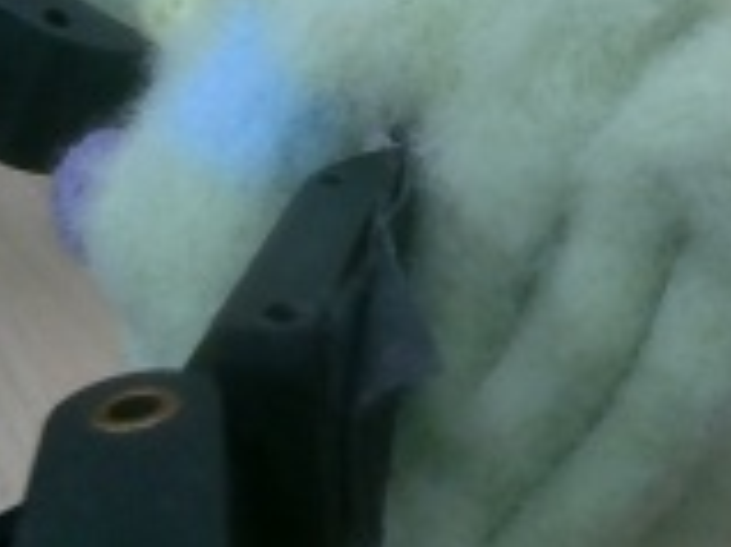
At what distance from the camera does the surface at (705, 397) appear? -> 3.3 inches
please estimate depth for the surface at (117, 411) -> 2.8 inches
How far is the surface at (241, 420) from where the picture was taken? -> 2.9 inches
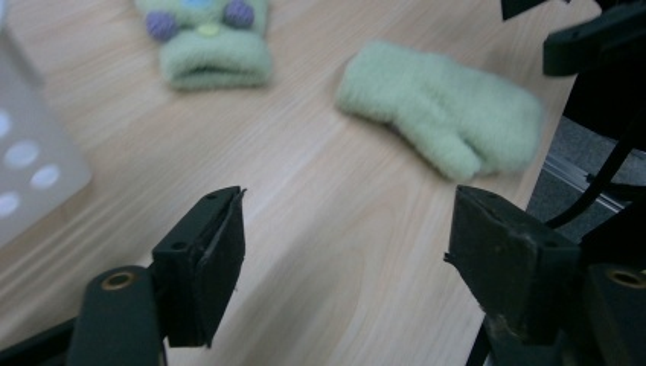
At what distance from the camera does the surface at (476, 333) appear? -> 5.7 inches
please estimate depth for the surface at (520, 170) -> 7.3 inches
How far is the surface at (572, 43) from where the picture was taken? -> 6.1 inches
